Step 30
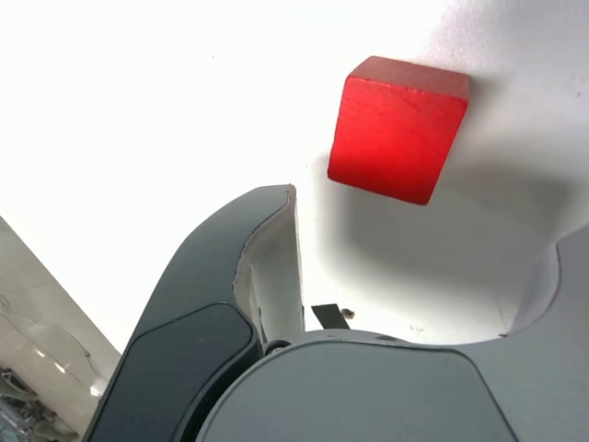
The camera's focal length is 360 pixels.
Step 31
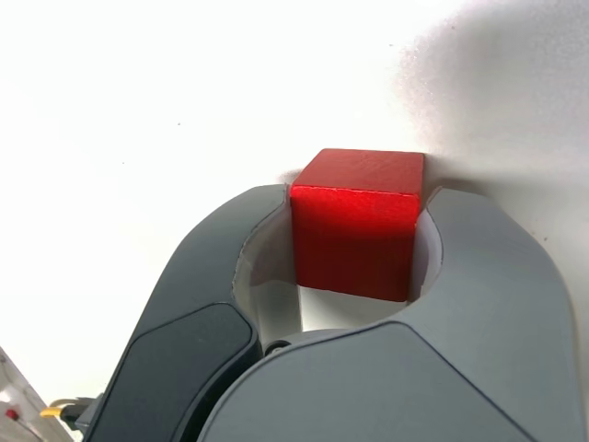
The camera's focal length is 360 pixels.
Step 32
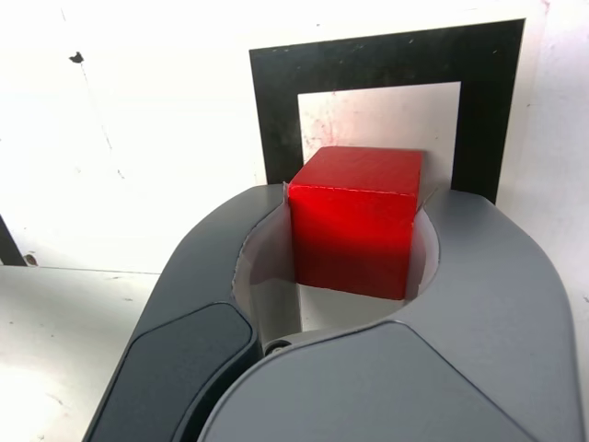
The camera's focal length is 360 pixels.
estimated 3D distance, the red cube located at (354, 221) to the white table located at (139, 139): 11.6 cm
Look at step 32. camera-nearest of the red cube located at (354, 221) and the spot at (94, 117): The red cube located at (354, 221)
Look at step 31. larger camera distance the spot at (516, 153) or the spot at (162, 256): The spot at (162, 256)
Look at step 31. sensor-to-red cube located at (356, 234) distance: 11.1 cm
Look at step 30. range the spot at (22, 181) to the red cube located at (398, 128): 31.2 cm
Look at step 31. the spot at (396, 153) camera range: 13.2 cm
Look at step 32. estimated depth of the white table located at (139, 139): 17.1 cm
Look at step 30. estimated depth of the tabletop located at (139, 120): 21.3 cm
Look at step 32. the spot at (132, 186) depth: 18.4 cm
